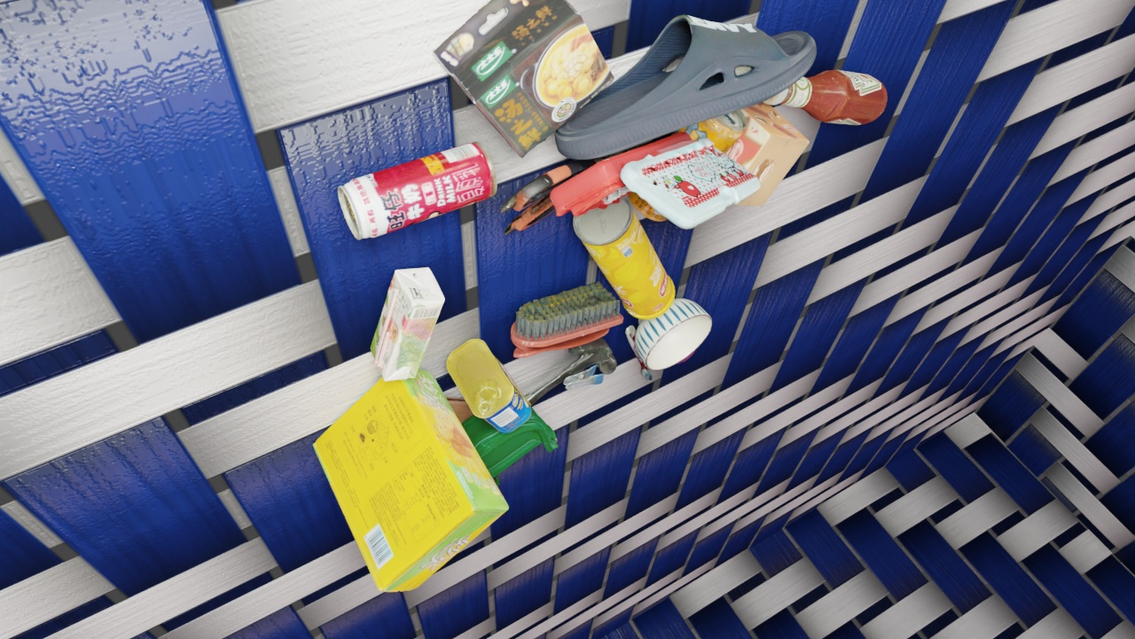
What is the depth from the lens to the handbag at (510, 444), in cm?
110.2
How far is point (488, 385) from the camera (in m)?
0.978
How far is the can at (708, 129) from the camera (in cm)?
88.6
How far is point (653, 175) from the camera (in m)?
0.727
